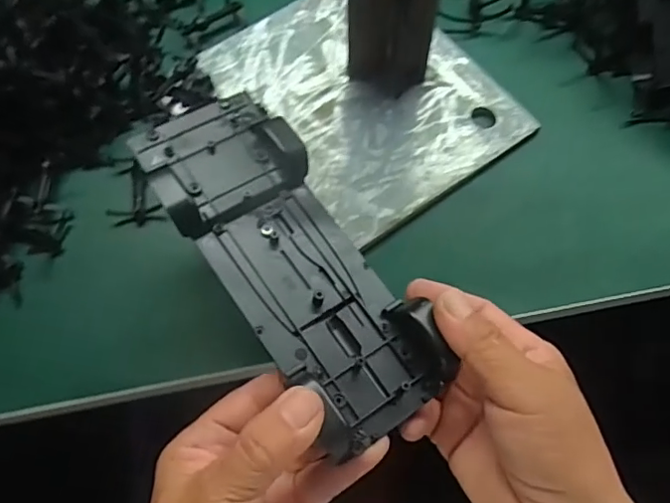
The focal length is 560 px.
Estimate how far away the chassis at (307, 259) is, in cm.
27.6
